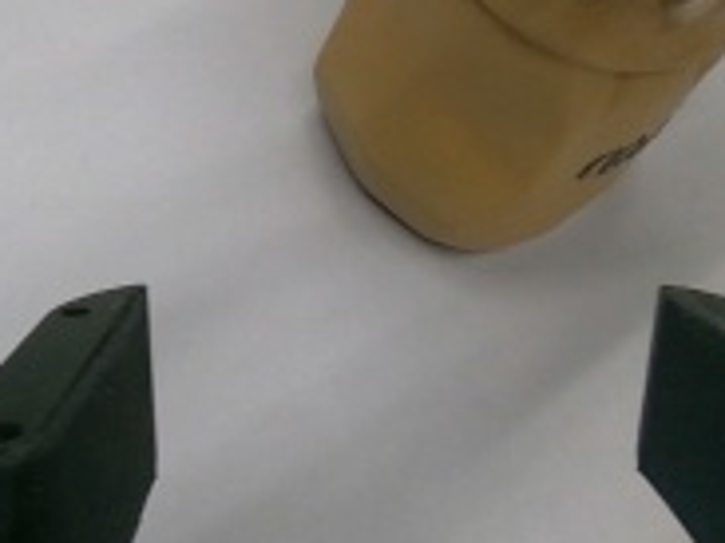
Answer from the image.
The z-distance from the camera to the cup at (536, 85) is 156 mm.
The depth at the spot at (437, 390) is 181 mm.
Along the camera's viewing axis, the spot at (21, 390) is 79 mm out.
